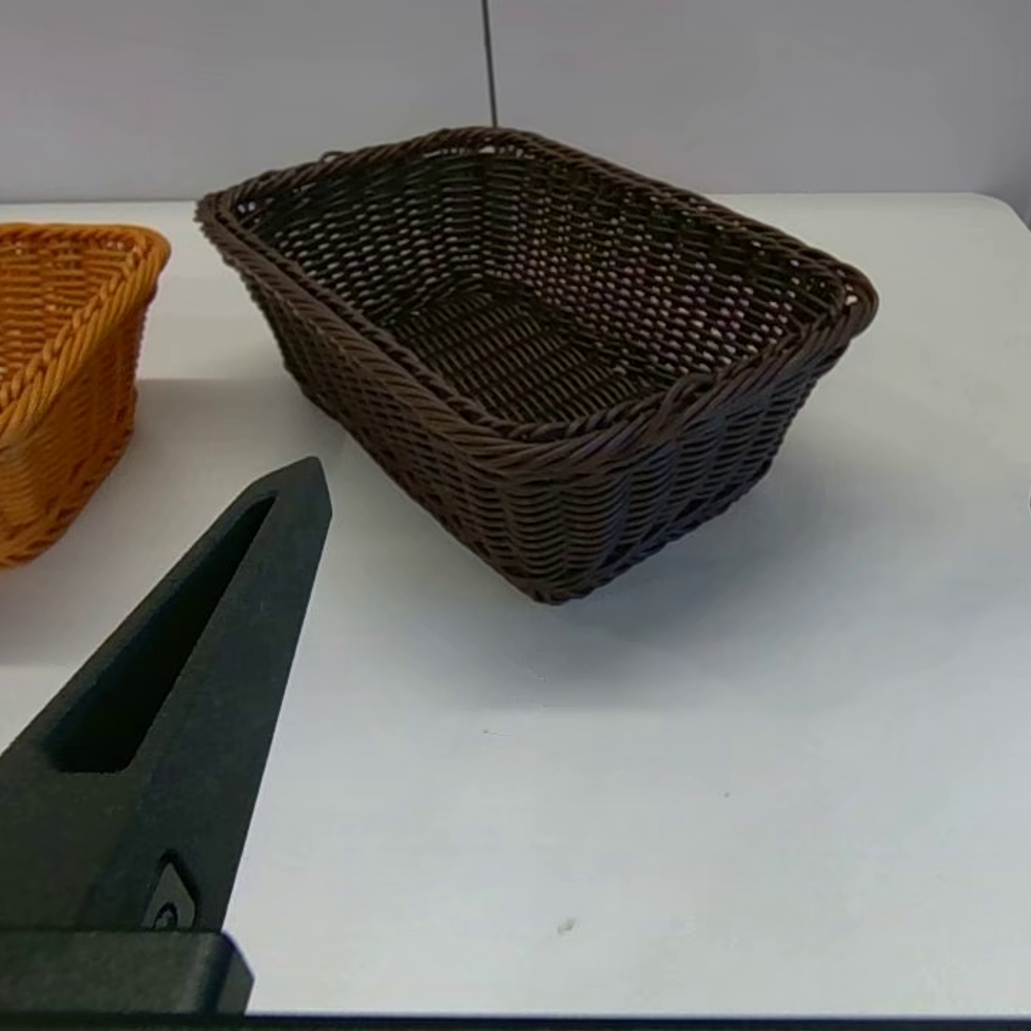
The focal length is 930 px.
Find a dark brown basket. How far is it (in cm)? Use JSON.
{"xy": [564, 338], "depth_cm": 52.5}
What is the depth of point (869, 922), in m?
0.281
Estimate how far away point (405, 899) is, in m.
0.290
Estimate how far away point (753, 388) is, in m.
0.340
